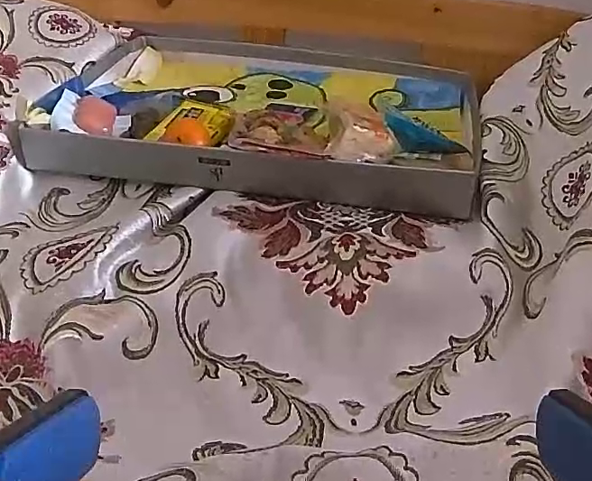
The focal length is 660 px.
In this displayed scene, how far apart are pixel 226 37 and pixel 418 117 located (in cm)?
22.6

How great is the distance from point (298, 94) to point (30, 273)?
342mm

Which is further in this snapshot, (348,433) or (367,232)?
(367,232)

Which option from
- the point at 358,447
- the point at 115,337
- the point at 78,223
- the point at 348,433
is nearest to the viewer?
the point at 358,447

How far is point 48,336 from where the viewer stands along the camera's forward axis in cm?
37.4

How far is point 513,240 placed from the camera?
0.43 meters

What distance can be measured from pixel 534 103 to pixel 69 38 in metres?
0.43

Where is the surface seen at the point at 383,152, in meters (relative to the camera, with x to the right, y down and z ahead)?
(0.060, -0.061, 0.459)

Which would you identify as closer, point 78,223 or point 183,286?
point 183,286

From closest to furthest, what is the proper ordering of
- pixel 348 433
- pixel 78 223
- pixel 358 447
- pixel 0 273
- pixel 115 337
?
pixel 358 447, pixel 348 433, pixel 115 337, pixel 0 273, pixel 78 223

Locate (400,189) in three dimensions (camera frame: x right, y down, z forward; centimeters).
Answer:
(7.2, -3.5, 45.9)

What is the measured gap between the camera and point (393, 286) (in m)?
0.41

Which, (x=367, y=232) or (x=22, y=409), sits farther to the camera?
(x=367, y=232)

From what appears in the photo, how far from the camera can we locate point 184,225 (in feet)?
1.50

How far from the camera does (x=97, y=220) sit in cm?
48.3

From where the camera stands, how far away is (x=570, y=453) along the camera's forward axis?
0.11 metres

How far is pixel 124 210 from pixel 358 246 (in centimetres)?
17.9

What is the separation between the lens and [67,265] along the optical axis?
40.6 centimetres

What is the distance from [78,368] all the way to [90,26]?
0.40 meters

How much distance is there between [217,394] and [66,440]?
0.827 ft

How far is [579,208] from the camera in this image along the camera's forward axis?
426 mm

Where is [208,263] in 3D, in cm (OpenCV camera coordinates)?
(-5.6, 1.5, 42.5)

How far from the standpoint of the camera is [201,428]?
0.33 metres
